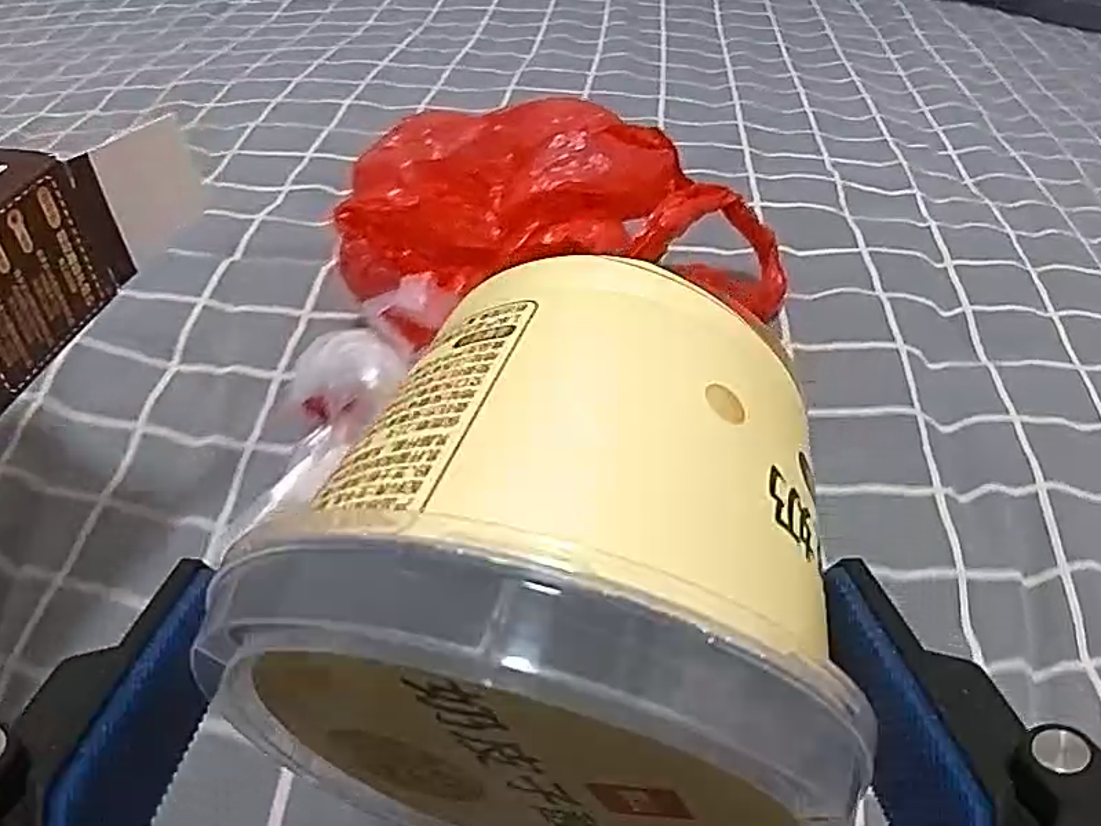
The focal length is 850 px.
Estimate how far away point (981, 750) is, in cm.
6.6
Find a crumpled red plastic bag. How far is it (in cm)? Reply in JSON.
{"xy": [536, 197], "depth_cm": 30.2}
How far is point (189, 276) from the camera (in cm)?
37.0
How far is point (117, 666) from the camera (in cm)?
7.8
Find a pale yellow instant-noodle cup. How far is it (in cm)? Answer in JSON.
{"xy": [578, 531], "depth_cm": 7.8}
